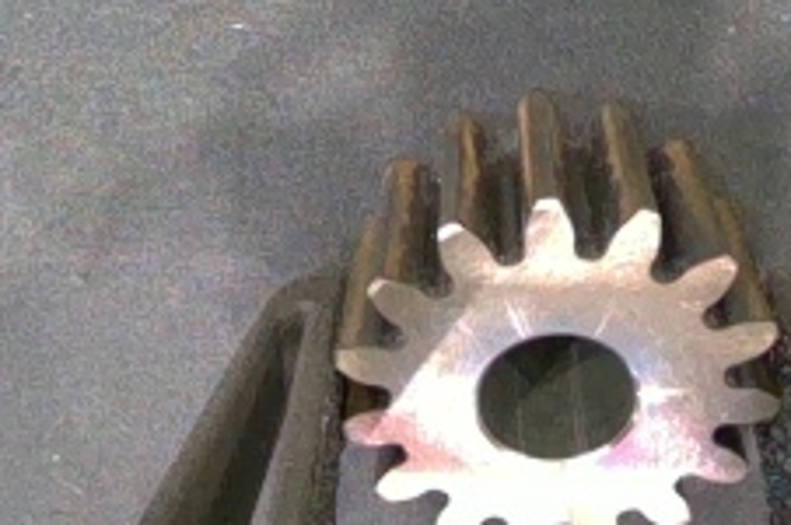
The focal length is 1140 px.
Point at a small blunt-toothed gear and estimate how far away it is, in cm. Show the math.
Location: (554, 323)
Opposite edges: (351, 402), (746, 261)
Size in pixels = √((746 − 351)² + (402 − 261)²) = 419 px
True size ≈ 3.8 cm
Depth = focal length × true size ÷ size in pixels = 1140 × 3.8 ÷ 419 = 10.3 cm
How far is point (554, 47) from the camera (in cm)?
11.2
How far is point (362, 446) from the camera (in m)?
0.140
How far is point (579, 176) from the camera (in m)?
0.112
